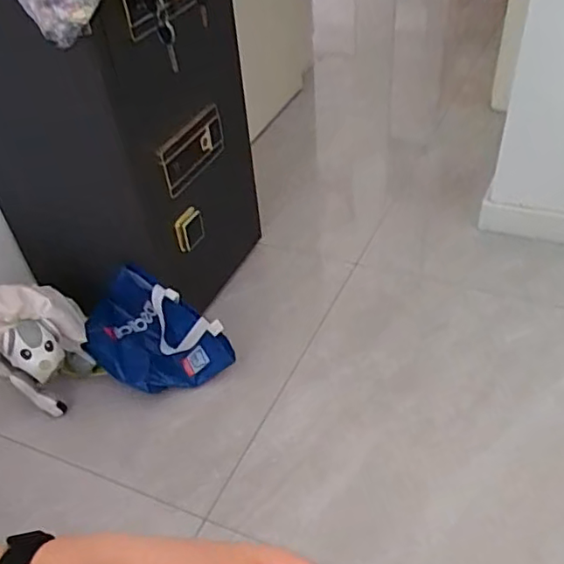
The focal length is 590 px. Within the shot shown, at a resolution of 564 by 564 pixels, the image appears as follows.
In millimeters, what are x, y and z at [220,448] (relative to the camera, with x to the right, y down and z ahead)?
(-130, 361, 1203)

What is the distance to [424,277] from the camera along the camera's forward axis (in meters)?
1.581

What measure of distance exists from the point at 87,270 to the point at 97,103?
1.545 ft

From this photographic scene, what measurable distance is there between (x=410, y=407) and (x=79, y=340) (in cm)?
73.4

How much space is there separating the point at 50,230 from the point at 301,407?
719 mm

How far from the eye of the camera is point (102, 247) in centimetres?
143.8

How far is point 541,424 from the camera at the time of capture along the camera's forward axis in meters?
1.164

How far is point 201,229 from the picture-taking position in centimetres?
135.8

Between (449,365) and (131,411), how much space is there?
720 mm

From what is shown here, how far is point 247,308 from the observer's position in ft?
4.999

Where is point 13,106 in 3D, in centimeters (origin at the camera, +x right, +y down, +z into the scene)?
(-51.9, -32.1, 121.0)

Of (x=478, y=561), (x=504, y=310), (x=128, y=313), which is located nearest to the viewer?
(x=478, y=561)

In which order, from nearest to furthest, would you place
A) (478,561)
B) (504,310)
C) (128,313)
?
(478,561) < (128,313) < (504,310)

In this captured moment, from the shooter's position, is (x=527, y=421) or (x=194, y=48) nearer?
(x=527, y=421)

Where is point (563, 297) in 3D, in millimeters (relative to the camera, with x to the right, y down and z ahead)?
(694, 56, 1476)

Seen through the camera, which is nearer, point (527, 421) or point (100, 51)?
point (100, 51)

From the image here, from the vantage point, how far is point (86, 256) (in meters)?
1.459

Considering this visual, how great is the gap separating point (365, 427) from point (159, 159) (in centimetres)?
67.5

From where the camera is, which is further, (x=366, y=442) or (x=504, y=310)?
(x=504, y=310)

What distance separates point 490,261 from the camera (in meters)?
1.610

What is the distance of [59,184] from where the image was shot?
1.317 metres

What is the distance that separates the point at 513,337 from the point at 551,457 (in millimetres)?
350

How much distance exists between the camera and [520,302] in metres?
1.486
